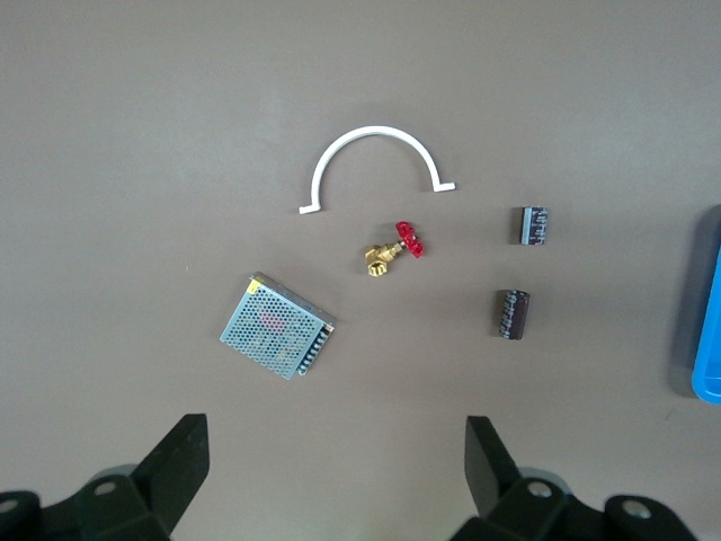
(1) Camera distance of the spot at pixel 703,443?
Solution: ~61.6 cm.
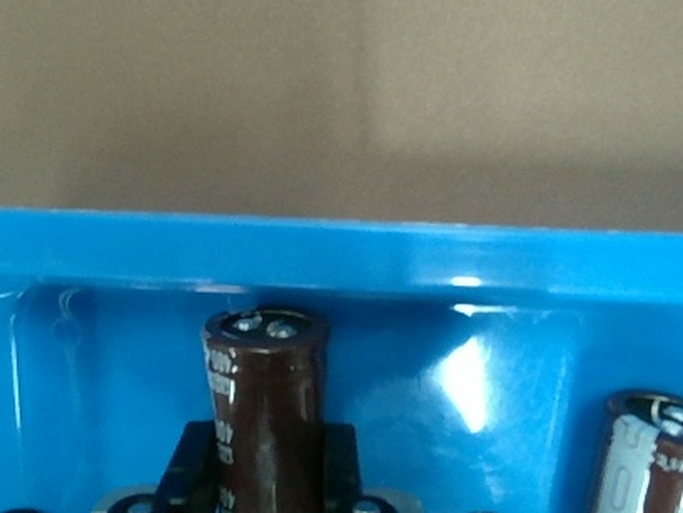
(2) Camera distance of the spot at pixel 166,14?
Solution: ~15.1 cm.
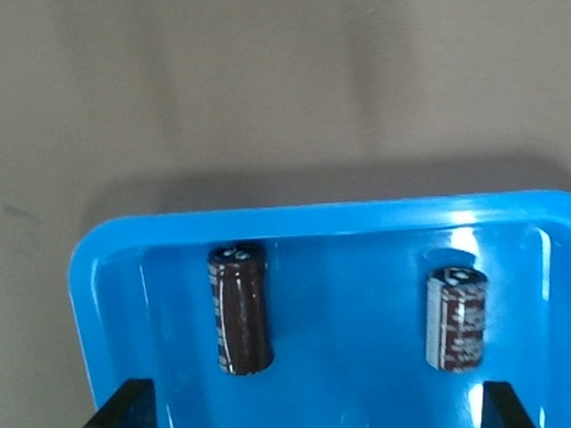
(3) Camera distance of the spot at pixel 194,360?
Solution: ~31.6 cm.
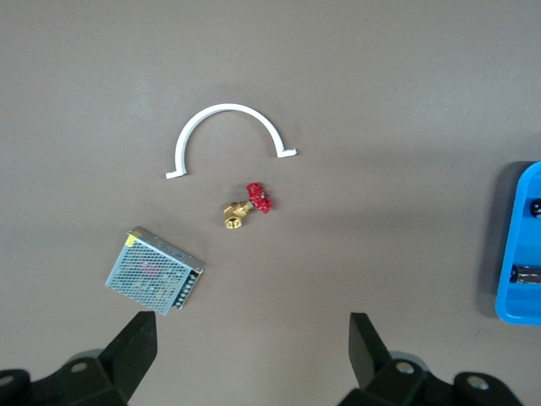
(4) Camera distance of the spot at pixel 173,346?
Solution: ~58.8 cm.
